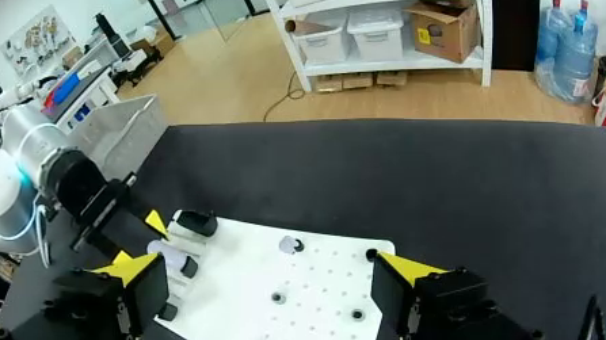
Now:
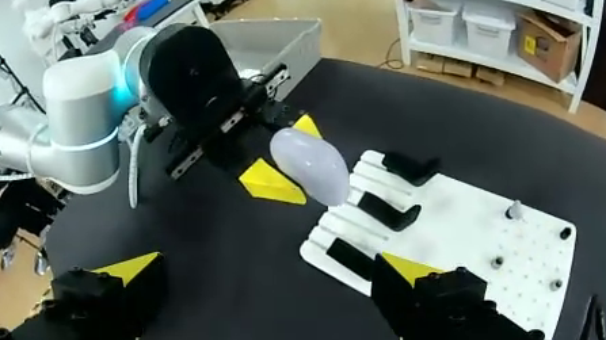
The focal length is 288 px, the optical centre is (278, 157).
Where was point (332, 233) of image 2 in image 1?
hidden
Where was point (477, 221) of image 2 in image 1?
[264, 259]
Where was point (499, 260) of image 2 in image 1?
[278, 296]
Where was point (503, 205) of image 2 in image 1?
[294, 239]
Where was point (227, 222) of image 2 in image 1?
hidden
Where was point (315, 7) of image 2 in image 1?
[222, 54]
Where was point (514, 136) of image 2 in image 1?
[322, 159]
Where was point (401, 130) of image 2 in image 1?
[212, 184]
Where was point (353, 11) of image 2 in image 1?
[255, 51]
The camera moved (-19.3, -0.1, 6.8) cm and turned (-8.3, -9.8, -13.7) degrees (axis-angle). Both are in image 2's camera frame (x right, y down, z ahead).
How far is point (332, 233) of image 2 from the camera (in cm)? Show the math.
Match in image 1: hidden, so can't triangulate
Depth ≈ 29.6 cm
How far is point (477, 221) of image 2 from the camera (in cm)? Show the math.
Match in image 1: (264, 259)
Lens distortion: too large to triangulate
Depth ≈ 24.3 cm
